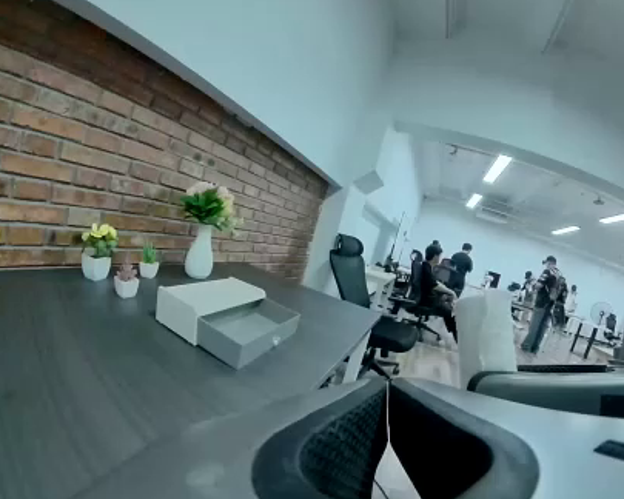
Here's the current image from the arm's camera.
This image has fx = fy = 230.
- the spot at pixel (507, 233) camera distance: 358 centimeters
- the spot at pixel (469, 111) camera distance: 145 centimeters
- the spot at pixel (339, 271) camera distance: 165 centimeters
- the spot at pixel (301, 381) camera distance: 42 centimeters
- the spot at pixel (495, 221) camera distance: 370 centimeters
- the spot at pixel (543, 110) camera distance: 113 centimeters
